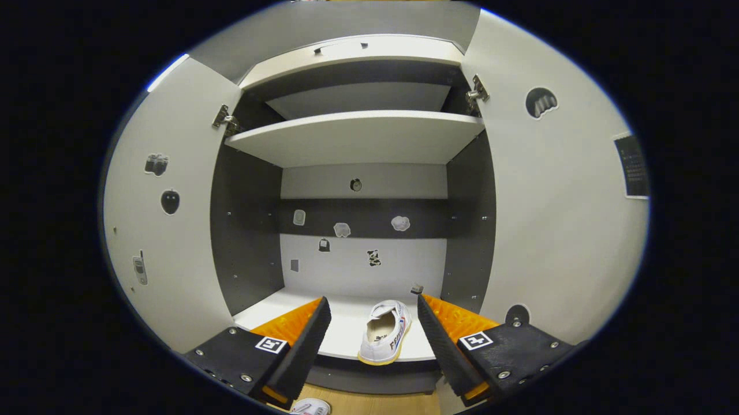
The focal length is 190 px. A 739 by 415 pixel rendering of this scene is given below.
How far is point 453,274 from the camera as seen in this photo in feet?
1.306

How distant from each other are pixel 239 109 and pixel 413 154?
44.1cm

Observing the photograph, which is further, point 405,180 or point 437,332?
point 405,180

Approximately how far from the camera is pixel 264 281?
42.1cm

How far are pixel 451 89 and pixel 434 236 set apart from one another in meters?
0.442

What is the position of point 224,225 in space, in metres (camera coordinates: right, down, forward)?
(-0.308, 0.031, 0.298)

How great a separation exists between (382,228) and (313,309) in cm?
38.5

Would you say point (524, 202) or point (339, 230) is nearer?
point (524, 202)

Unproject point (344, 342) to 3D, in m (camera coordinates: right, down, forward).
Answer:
(-0.051, 0.297, 0.278)

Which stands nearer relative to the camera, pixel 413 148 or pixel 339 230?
pixel 413 148

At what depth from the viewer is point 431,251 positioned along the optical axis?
48.4 cm

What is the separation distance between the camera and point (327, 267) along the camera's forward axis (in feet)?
1.673

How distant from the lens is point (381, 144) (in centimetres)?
36.6

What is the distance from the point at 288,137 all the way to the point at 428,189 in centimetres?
37.8

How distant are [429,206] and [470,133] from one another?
262 mm

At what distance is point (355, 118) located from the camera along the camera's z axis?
0.253 metres

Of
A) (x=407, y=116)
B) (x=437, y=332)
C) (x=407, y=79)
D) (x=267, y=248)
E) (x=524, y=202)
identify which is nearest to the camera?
(x=437, y=332)

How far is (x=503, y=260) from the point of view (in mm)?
171

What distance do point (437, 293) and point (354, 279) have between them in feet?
0.836

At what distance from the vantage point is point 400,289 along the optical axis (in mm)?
490

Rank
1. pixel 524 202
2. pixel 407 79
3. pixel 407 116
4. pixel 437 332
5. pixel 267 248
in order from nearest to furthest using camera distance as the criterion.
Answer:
pixel 437 332, pixel 524 202, pixel 407 116, pixel 407 79, pixel 267 248

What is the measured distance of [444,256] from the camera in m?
0.480

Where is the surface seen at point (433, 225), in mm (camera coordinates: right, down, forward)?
(174, 41, 484)
